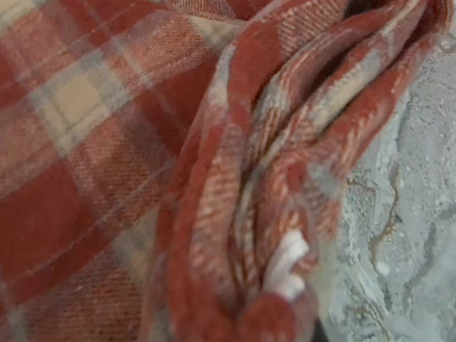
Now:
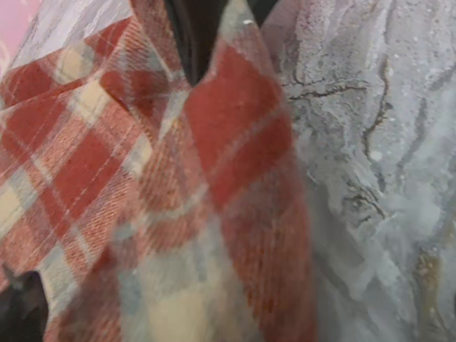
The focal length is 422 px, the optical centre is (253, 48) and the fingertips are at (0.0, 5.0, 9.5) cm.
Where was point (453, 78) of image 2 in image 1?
out of view
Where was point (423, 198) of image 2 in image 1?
[429, 329]
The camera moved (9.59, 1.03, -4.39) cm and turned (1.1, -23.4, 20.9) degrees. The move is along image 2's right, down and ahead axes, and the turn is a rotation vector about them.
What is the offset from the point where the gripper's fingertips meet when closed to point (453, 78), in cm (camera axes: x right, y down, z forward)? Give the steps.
Same point in image 1: out of view, so can't triangulate
Depth ≈ 17.7 cm
Right of the camera = (x - centre x) × depth / focal length = (453 - 253) × 17.7 / 422 = 8.4 cm
Down from the camera = (y - centre y) × depth / focal length = (78 - 48) × 17.7 / 422 = 1.3 cm
From the fingertips = (right, down, depth) - fingertips = (8.4, 1.3, 17.7) - (0.0, 5.0, 9.5) = (8.4, -3.7, 8.2) cm
Would the fingertips close on that exact spot? no
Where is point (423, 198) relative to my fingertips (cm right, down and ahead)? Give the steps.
Same point in image 1: (429, 329)
Lens distortion: small
Without the rotation = (429, 329) rotated by (-1.1, 23.4, -20.9) degrees = (844, 303)
Disparity in x = 844 - 423 = 421 px
Pixels from centre = 844 - 253 = 591 px
Depth = (focal length × move right - pixels from centre × move ahead) / disparity = (422 × 9.59 - 591 × (-4.39)) / 421 = (4046.98 - (-2594.49)) / 421 = 6641.47 / 421 = 15.8 cm
Right of the camera ≈ 6.4 cm
Down from the camera ≈ 5.3 cm
From the fingertips = (right, down, depth) - fingertips = (6.4, 5.3, 15.8) - (0.0, 5.0, 9.5) = (6.4, 0.3, 6.3) cm
Would the fingertips close on that exact spot? no
